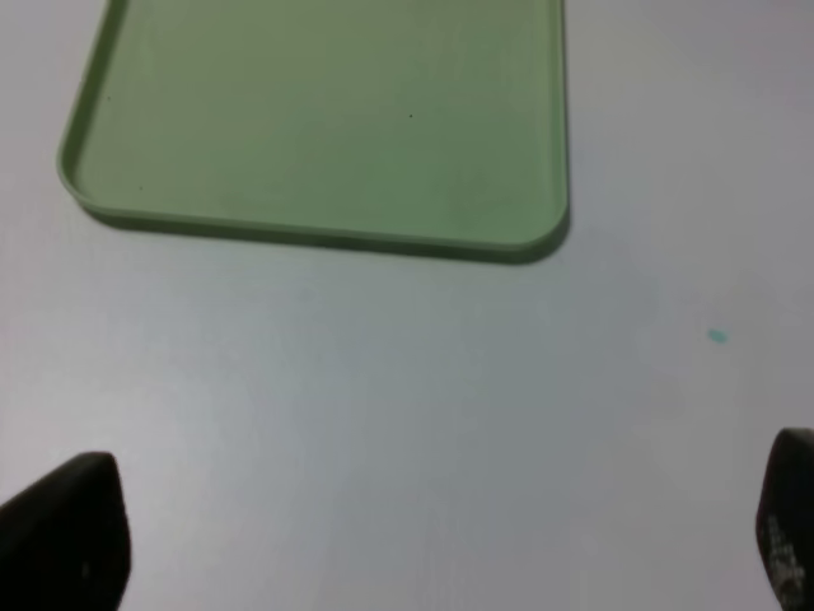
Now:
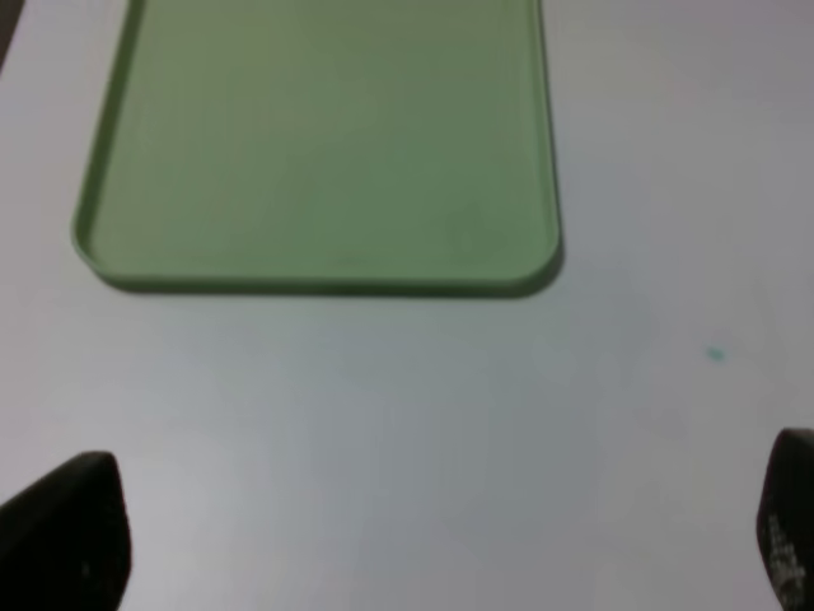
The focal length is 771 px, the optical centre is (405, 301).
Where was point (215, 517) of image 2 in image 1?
[195, 467]
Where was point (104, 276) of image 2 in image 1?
[90, 210]
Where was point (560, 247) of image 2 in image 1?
[567, 215]
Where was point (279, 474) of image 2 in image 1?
[263, 427]
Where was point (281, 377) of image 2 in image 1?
[271, 328]
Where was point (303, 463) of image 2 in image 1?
[289, 419]
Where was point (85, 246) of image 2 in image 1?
[71, 177]
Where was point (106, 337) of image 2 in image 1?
[89, 274]
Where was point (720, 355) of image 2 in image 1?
[722, 338]
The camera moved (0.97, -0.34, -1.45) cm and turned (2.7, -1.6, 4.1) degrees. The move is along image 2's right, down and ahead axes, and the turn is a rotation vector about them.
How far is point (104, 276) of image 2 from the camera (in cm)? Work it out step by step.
In image 1: (90, 210)
Lens distortion: small
Corrected for the turn = (90, 210) rotated by (-2.7, 1.6, -4.1) degrees = (112, 269)
Disparity in x = 112 - 104 = 8 px, too small to triangulate
Depth by eye ≈ 41.7 cm
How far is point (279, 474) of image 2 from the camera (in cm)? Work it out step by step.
In image 1: (263, 427)
Lens distortion: small
Corrected for the turn = (263, 427) rotated by (-2.7, 1.6, -4.1) degrees = (295, 473)
Disparity in x = 295 - 279 = 16 px
Pixels from centre = 295 - 405 = -110 px
Depth = (focal length · move right - pixels from centre · move ahead) / disparity = (771 · 0.97 - (-110) · (-1.45)) / 16 = (747.87 - 159.5) / 16 = 588.37 / 16 = 36.8 cm
